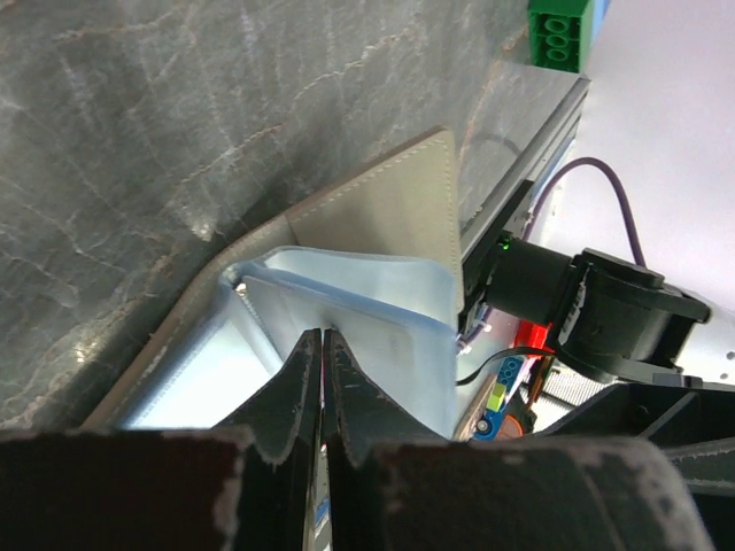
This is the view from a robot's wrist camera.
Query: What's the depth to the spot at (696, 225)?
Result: 64.1 cm
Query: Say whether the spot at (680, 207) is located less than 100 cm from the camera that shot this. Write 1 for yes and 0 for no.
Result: 1
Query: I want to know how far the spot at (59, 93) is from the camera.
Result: 8.6 cm
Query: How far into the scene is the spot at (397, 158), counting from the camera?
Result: 17.8 cm
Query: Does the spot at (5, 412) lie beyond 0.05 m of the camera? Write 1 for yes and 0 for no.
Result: 1
